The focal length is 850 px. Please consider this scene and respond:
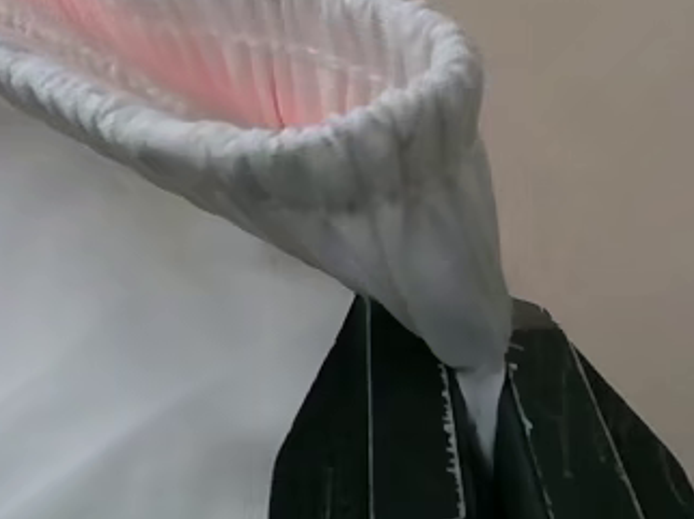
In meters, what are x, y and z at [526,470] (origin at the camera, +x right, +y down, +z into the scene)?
(0.013, 0.015, 0.062)

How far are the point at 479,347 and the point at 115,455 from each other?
87 mm

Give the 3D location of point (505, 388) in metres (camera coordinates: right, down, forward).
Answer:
(0.013, 0.010, 0.067)

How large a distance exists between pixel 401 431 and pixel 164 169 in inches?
1.03

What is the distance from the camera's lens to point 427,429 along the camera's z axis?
0.208 ft

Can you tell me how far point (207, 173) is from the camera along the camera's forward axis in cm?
6.1

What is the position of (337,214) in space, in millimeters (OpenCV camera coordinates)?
(-1, -3, 62)

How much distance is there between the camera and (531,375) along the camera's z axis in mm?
68

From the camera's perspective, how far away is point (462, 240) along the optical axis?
0.211ft

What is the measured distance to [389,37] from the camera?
0.217 feet

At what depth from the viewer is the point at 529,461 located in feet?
0.203

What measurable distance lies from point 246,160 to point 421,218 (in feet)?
0.044

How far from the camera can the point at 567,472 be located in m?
0.061

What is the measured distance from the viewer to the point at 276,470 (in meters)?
0.063

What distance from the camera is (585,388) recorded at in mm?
67
